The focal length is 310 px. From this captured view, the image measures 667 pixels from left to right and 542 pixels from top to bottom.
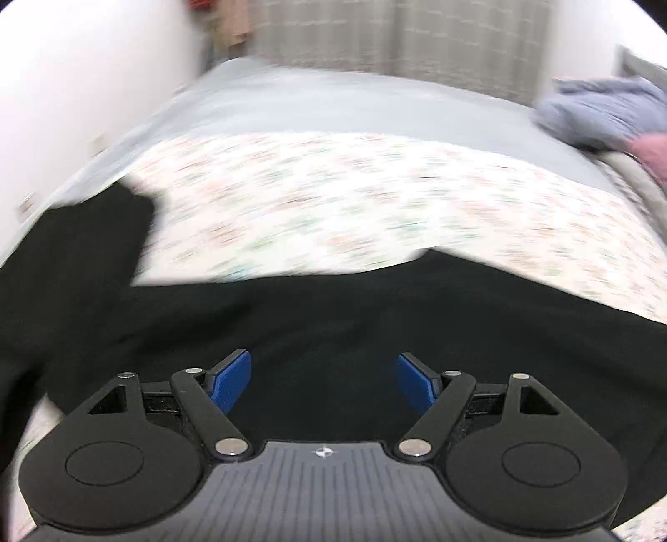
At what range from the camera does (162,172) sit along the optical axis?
44.9 cm

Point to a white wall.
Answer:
[84, 84]

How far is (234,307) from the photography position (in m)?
0.26

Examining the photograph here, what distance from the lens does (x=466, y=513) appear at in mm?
42

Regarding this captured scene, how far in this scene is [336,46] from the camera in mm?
1594

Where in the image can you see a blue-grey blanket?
(604, 109)

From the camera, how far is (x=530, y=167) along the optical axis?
49.9 centimetres

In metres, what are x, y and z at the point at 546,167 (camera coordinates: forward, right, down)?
(0.523, 0.490, -0.262)

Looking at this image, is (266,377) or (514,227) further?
(514,227)

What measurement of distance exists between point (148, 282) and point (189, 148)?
0.35m

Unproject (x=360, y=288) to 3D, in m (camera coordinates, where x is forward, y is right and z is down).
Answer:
(0.284, 0.033, 0.002)

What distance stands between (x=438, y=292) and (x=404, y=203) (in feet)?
0.50

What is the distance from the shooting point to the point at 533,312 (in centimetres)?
26.2

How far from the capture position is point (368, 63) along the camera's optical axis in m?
1.64

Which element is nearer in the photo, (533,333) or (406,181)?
(533,333)

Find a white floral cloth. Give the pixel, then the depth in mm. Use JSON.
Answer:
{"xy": [333, 195], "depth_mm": 391}

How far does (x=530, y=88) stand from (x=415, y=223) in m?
2.30

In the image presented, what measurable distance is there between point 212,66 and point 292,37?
57.2cm

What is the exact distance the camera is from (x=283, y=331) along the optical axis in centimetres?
25.6

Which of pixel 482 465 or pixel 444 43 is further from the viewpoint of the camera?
pixel 444 43
